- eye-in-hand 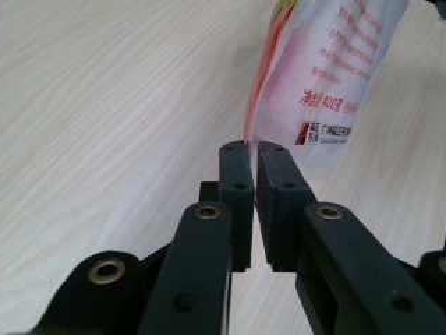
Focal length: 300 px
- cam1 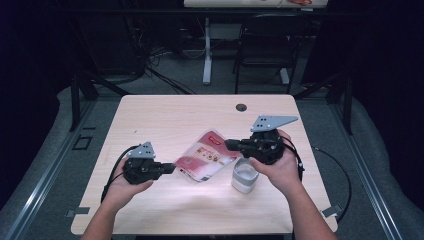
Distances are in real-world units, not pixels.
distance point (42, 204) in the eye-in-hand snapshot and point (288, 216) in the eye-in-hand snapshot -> 213 mm
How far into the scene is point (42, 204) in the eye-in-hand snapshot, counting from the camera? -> 229 mm
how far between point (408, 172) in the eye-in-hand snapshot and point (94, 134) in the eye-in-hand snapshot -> 286 mm
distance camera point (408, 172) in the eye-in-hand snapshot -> 274 mm
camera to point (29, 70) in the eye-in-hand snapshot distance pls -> 297 mm
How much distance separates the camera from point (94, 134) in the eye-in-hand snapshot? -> 265 mm
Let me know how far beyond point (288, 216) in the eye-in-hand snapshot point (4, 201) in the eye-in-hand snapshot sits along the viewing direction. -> 146 mm
